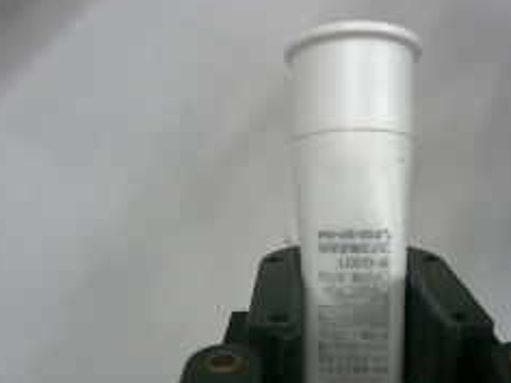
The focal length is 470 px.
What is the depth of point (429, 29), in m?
0.24
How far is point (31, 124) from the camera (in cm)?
16.6
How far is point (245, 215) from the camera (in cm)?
17.6
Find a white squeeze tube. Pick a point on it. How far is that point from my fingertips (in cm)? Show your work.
Where the fingertips would meet: pixel (349, 284), depth ≈ 11.4 cm
White squeeze tube: pixel (351, 59), depth ≈ 7.3 cm
Ahead = object depth − fingertip depth = 7.3 − 11.4 = -4.1 cm
Right of the fingertips ≈ -0.3 cm
Down from the fingertips ≈ -3.8 cm
Straight-line distance = √(ahead² + right² + down²) = √((-4.1)² + (-0.3)² + (-3.8)²) = 5.6 cm
